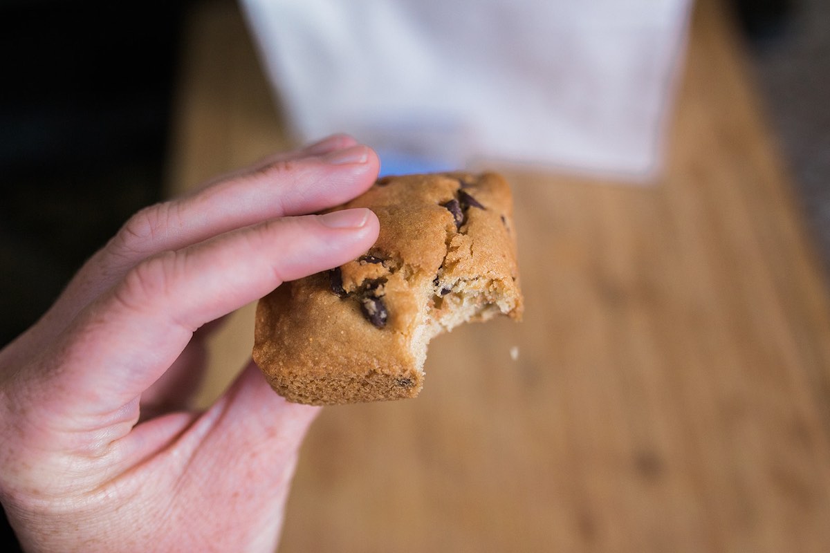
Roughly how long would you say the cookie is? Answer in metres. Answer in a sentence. I make the cookie about 0.060 meters.
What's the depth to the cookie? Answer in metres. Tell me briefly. Close to 0.194 meters.
